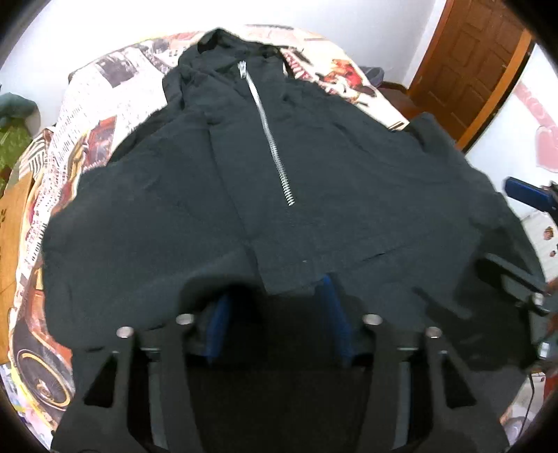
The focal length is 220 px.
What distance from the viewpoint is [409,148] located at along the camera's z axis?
25.8 cm

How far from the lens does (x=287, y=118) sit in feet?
0.707

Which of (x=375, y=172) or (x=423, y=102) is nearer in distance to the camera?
(x=375, y=172)

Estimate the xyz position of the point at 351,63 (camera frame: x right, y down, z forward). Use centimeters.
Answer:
(20.3, -45.6, 45.5)

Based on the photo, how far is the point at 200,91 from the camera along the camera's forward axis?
21.1cm

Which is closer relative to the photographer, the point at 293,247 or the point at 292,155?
the point at 293,247

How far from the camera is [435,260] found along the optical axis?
0.533 feet

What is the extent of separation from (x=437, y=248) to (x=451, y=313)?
2.66 inches

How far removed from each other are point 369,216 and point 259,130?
135mm

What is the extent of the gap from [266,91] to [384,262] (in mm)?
222

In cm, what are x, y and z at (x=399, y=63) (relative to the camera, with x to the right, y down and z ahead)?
(107.5, -144.2, 128.7)

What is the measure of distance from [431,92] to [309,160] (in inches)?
78.59

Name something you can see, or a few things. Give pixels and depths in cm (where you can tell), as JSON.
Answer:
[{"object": "wooden door", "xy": [478, 66]}, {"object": "newsprint-pattern cover", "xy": [87, 115]}, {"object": "silver half zipper", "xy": [268, 139], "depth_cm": 19.9}, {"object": "hem", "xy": [296, 278], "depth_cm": 14.6}, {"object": "large black hooded jacket", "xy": [314, 181], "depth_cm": 19.1}]

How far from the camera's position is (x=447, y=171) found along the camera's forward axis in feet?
0.742

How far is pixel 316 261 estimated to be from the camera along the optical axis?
0.154m

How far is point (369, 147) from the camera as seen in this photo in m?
0.243

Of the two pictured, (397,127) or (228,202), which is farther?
(397,127)

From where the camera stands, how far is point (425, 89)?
1286 millimetres
